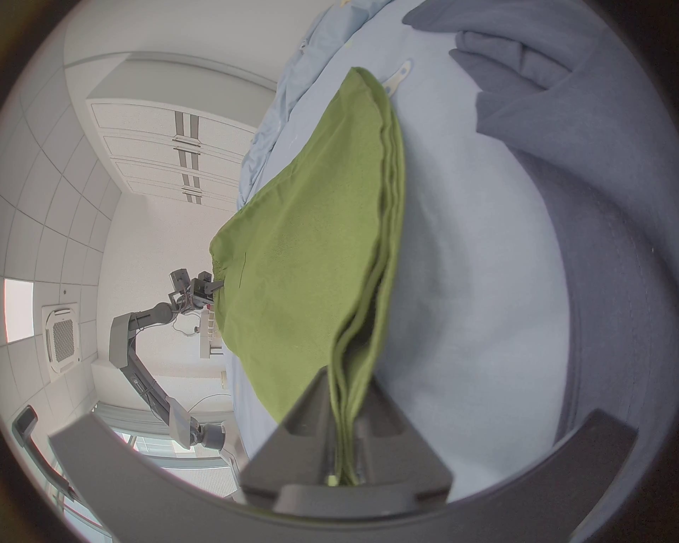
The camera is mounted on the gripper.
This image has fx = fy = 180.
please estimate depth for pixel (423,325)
Close to 0.065 metres.
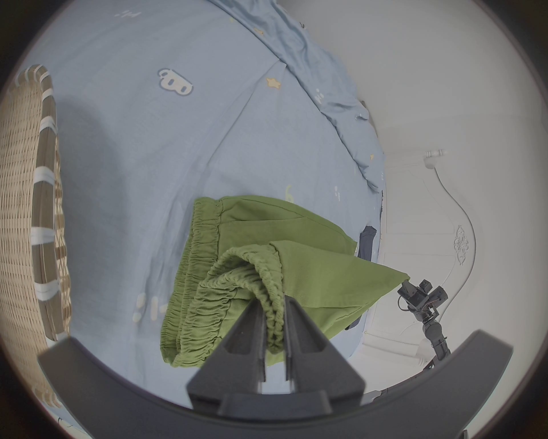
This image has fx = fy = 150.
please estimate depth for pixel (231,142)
Close to 0.176 metres.
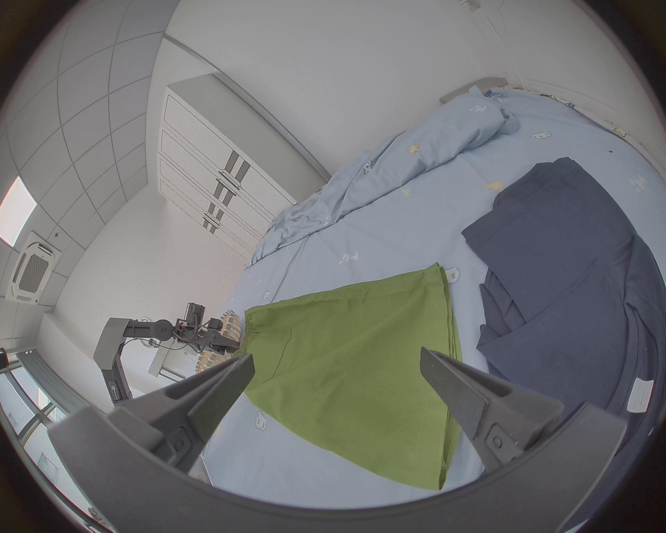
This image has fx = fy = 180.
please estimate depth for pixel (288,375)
Close to 0.261 metres.
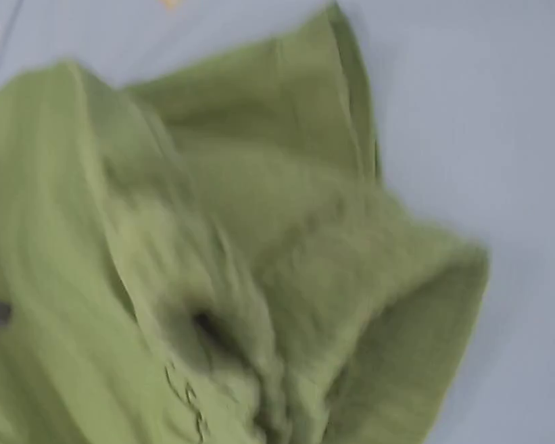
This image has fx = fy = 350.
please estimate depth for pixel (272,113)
Close to 0.153 metres.
